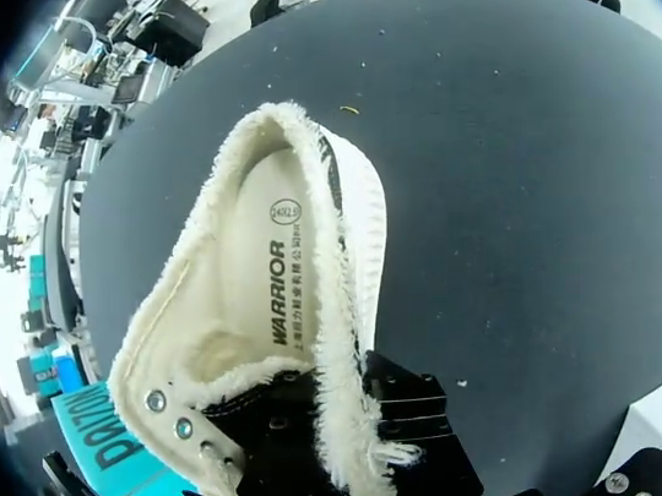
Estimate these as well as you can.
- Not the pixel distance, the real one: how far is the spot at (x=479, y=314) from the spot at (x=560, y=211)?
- Straight line: 2.9 inches.
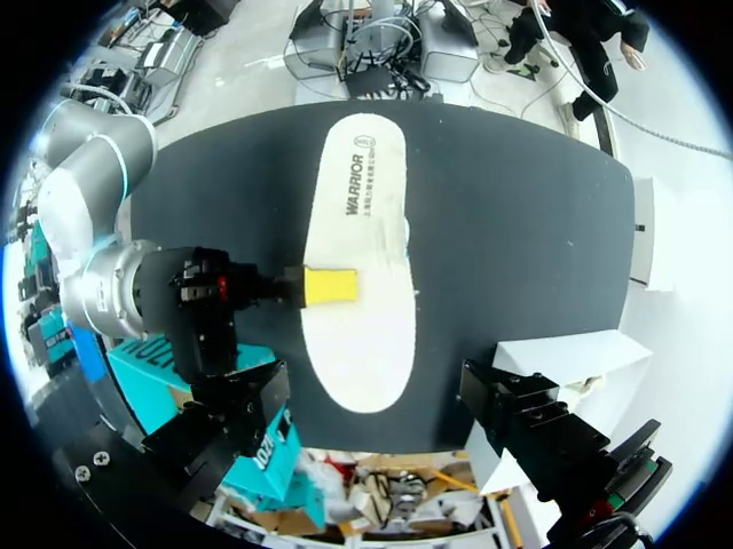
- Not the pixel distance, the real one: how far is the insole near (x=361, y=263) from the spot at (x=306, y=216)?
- Straight line: 7.9 inches.
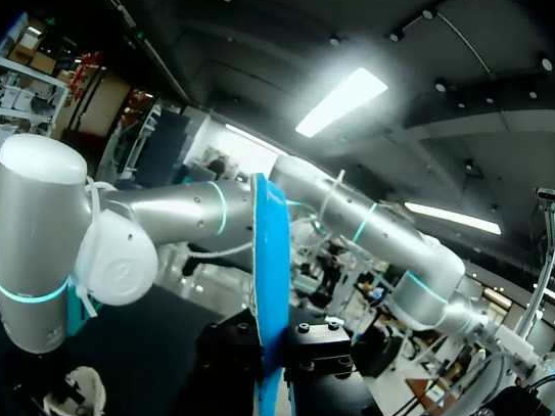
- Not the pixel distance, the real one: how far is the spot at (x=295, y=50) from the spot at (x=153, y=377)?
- Straight line: 128.4 inches.
